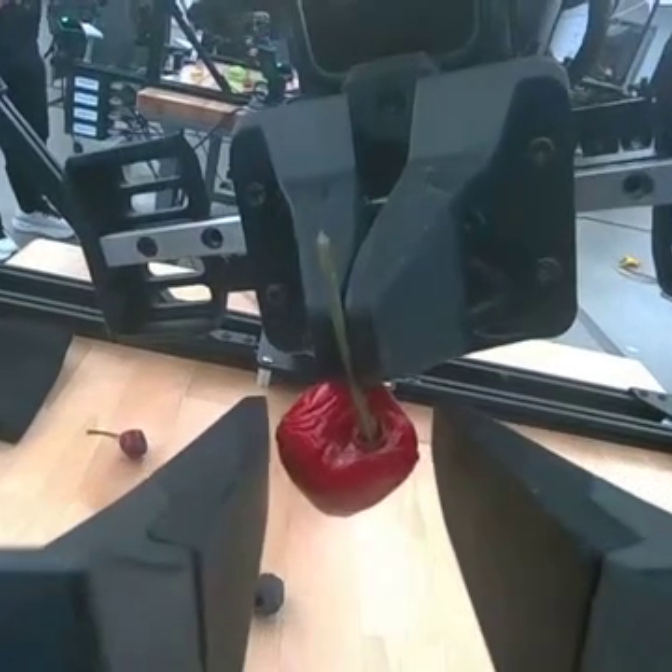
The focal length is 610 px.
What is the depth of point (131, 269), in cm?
18.5
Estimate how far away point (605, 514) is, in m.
0.063
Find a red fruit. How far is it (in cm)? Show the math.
Pixel: (348, 469)
Endpoints: (293, 481), (398, 407)
Size in the image = √((398 - 293)² + (481 - 407)²) = 128 px
Real size ≈ 2.2 cm
Distance from the camera = focal length × real size / size in the image = 610 × 2.2 / 128 = 10.5 cm
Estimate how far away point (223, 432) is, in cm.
9.0
